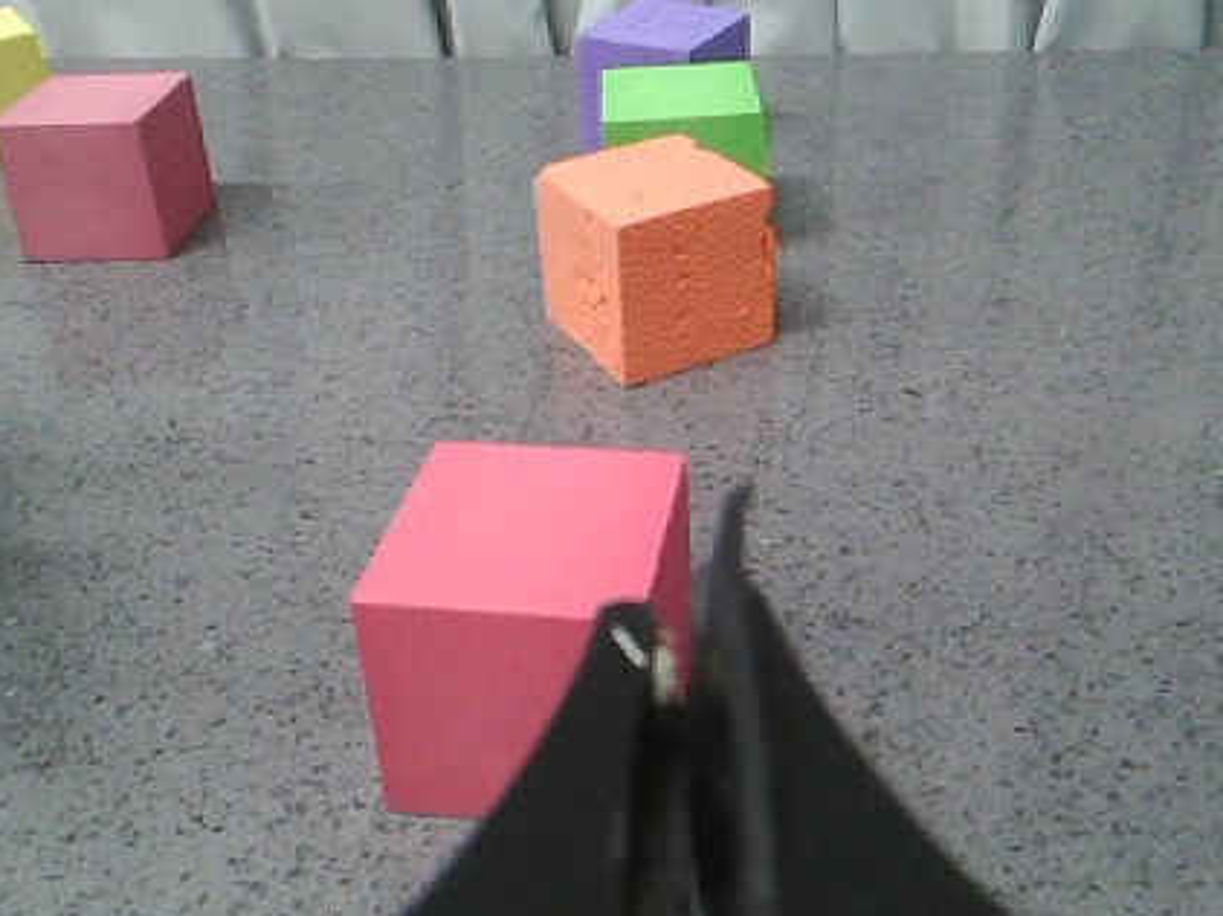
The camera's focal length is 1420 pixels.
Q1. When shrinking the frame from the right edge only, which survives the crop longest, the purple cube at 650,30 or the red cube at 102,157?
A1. the red cube

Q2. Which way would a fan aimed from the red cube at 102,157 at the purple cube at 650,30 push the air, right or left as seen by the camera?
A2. right

